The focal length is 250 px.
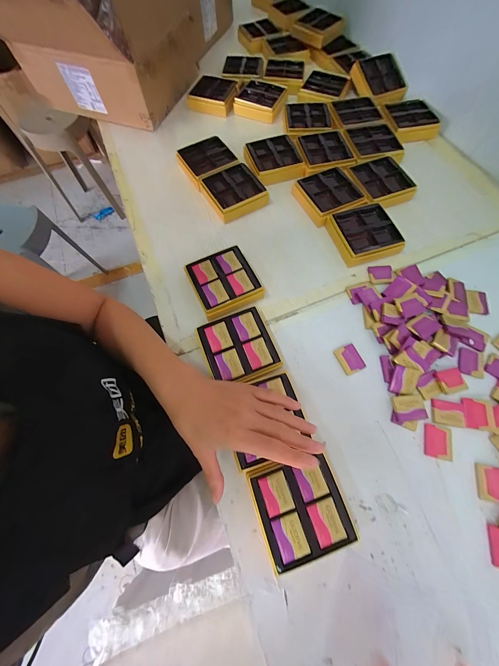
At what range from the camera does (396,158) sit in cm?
49.4

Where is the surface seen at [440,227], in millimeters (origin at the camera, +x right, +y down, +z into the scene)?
(363, -200, 465)

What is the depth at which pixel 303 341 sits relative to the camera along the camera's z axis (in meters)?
0.370

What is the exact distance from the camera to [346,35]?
0.673 m

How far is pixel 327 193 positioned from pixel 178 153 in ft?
1.039

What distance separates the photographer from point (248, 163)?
50.5 centimetres

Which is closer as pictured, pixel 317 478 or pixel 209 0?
pixel 317 478

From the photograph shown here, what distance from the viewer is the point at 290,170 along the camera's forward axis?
1.562ft

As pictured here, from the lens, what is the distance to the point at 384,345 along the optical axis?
1.192 ft

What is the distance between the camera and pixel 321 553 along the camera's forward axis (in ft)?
0.846

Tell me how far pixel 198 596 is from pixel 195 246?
83.1 cm

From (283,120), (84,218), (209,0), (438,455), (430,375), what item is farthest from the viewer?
(84,218)

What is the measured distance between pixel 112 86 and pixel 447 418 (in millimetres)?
865

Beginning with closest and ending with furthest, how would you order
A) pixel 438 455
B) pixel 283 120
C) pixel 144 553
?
pixel 438 455
pixel 144 553
pixel 283 120

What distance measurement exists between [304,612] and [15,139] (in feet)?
8.627

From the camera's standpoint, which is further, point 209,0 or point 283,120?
point 209,0

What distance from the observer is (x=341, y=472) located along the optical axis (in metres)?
0.309

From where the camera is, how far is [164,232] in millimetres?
467

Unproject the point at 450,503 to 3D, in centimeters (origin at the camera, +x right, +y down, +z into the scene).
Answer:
(24.3, 20.6, 29.5)

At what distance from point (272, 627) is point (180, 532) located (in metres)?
0.238

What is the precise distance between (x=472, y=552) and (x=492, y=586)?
3.2 cm

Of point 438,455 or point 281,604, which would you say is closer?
point 281,604

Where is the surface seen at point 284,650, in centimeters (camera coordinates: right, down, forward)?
(3.6, 32.5, 25.1)
